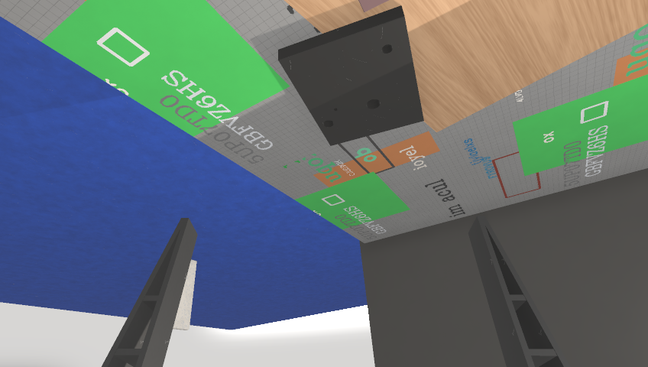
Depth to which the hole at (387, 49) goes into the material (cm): 1
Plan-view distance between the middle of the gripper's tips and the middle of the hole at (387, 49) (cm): 13
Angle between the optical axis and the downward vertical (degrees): 60
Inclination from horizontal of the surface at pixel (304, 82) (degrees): 0
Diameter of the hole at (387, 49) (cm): 1
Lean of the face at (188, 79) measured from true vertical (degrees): 90
